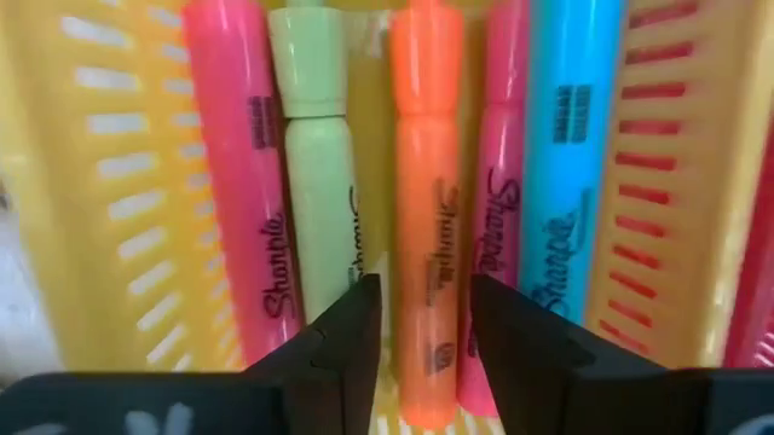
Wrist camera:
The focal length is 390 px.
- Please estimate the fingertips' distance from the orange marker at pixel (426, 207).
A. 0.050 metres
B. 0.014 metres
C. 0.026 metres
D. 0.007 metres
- C.
